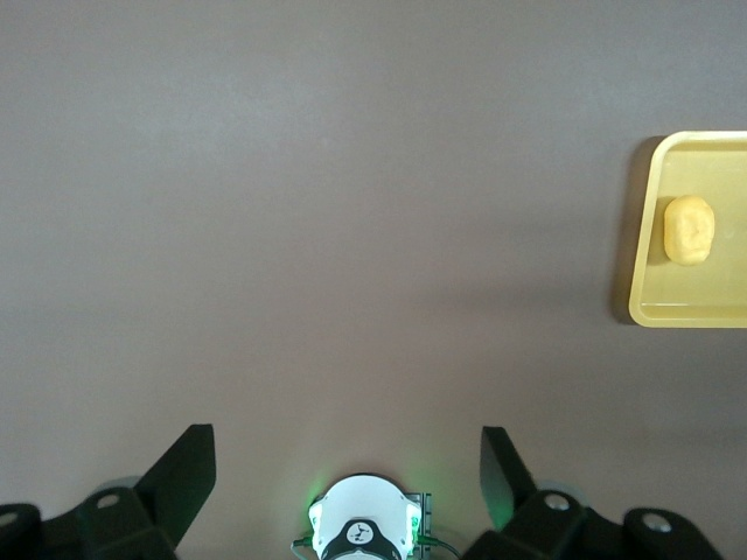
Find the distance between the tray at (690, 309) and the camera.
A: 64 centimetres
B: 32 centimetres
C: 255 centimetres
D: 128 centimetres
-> A
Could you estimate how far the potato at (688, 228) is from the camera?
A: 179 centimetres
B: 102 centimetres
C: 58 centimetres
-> C
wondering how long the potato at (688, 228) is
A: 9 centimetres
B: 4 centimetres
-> A
